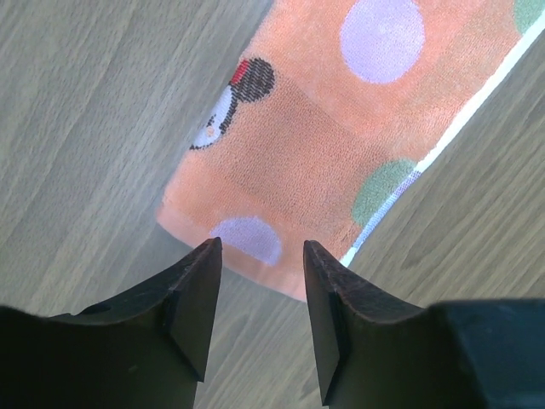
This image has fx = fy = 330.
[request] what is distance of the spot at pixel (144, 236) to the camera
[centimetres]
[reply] 20.4 centimetres
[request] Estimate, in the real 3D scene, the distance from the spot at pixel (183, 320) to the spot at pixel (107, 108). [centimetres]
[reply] 14.2 centimetres
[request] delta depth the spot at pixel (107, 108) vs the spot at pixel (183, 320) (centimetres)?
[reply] 9.0 centimetres
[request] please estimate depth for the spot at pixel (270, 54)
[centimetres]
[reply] 16.5 centimetres
